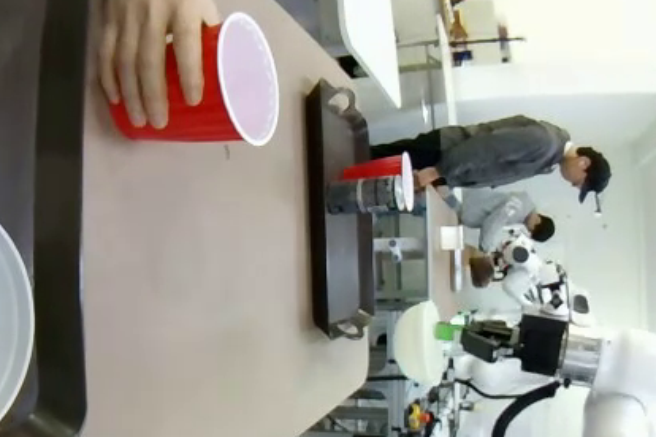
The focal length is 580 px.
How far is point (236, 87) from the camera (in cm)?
41.7
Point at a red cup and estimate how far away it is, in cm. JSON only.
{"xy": [252, 86], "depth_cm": 42.7}
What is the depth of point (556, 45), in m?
3.850
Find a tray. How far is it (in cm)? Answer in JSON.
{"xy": [325, 110], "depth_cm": 86.4}
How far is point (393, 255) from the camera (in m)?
2.428
